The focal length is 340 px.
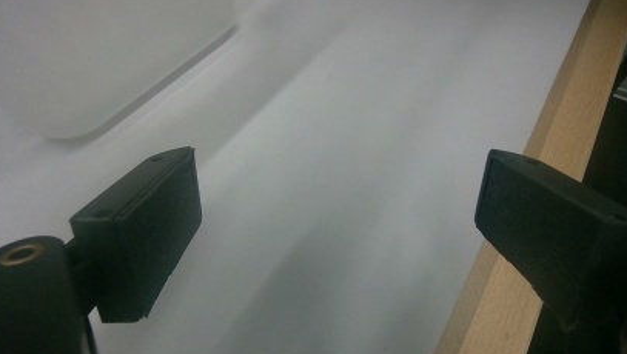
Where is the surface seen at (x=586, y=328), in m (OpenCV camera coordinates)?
(0.054, 0.030, 0.065)

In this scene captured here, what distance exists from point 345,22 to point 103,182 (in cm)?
17.0

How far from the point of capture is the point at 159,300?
12.2cm

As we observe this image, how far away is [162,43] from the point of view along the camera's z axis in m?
0.17

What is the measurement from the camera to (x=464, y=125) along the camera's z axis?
6.43 inches

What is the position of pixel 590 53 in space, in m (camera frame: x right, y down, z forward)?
(0.160, -0.072, 0.190)

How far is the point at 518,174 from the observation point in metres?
0.08

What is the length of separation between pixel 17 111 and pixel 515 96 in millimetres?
235

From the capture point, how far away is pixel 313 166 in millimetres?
153

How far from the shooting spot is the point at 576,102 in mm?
169

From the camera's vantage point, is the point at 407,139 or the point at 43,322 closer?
the point at 43,322

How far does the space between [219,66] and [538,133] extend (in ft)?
0.57

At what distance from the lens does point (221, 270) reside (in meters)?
0.13

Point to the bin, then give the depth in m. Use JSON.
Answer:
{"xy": [88, 60], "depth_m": 0.145}

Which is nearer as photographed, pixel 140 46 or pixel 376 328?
pixel 376 328

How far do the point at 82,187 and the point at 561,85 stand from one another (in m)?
0.24

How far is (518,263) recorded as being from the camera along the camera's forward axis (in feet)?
0.27

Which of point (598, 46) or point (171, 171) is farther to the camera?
point (598, 46)
